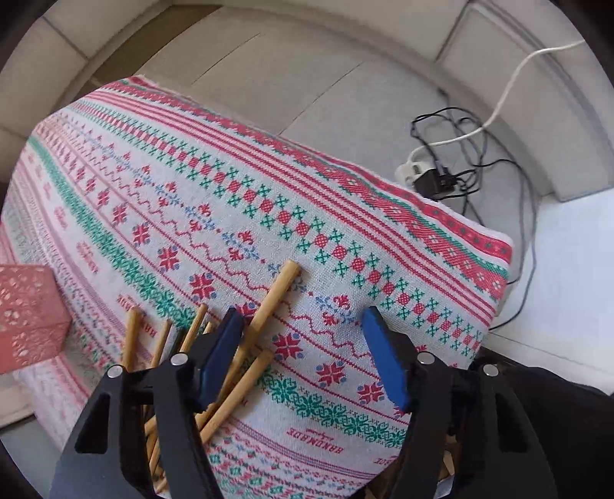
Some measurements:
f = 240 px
Query: Determine the distance from the point at <373, 174> to the point at <415, 243>. I need it in centimeters.
Result: ~6.2cm
Query: Find the distance between the point at <415, 243> and the camera. I need it in centimeters.
Result: ~12.2cm
Query: depth of the point at <373, 174>
I need it in centimeters.
Result: ~15.6cm
Query: I need to know which is nearer the camera, the point at <337, 107> or the point at <326, 363>.
Result: the point at <326, 363>
Query: how far is it the point at <480, 125> to the point at <245, 159>
I need it in centimeters.
Result: ~57.6cm
Query: Please identify which of the point at <371, 401> and the point at <480, 125> is nearest the camera.
Result: the point at <371, 401>
